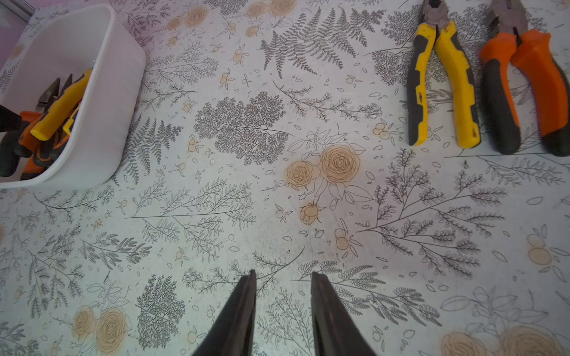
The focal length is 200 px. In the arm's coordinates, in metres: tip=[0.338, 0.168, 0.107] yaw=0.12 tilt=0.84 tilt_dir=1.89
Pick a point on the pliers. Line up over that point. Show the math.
Pliers: at (499, 52)
Where the gripper would land: (303, 272)
Gap right in the picture ≈ 0.183 m
Gap up in the picture ≈ 0.172 m
Picture right, in the arm's axes = (cos(yaw), sin(yaw)) = (cos(0.12), sin(0.12)) = (0.993, 0.120)
Picture up, in the arm's axes = (-sin(yaw), cos(yaw)) = (-0.120, 0.993)
Move = gap right * picture right + gap up * picture up = 0.183 * (0.993, 0.120) + 0.172 * (-0.120, 0.993) = (0.161, 0.193) m
Target = tip + move = (0.338, 0.168) + (0.161, 0.193) = (0.499, 0.361) m
Length of the move = sqrt(0.161^2 + 0.193^2) = 0.251 m
Lined up already (within 0.02 m)? 0.251 >= 0.02, so no
